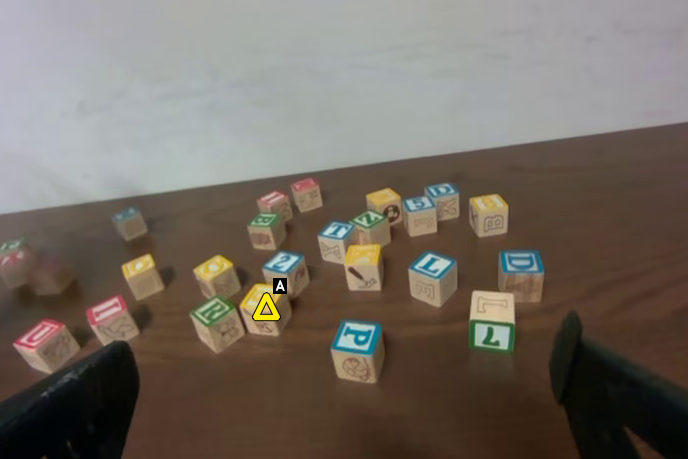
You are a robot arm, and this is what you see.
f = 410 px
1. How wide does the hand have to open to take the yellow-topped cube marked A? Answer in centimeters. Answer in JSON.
{"value_cm": 4.1}
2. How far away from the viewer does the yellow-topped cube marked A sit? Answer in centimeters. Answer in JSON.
{"value_cm": 33.2}
